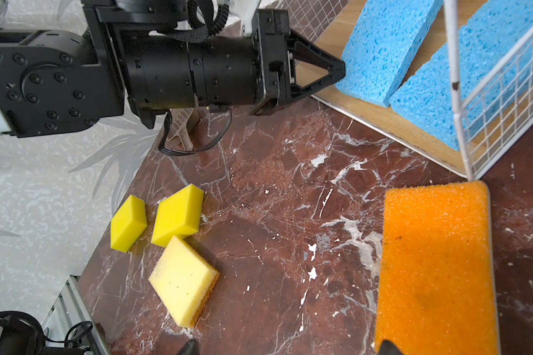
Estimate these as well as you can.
[request] Taking the top-left corner as the origin, which would have the minimum y pixel coordinate, the blue sponge at column 403, row 5 or the orange-faced pale foam sponge at column 437, row 297?
[reply] the blue sponge
[request] Shifting the gripper to the camera's right: is that moving closer to the blue sponge at column 403, row 5?
[reply] yes
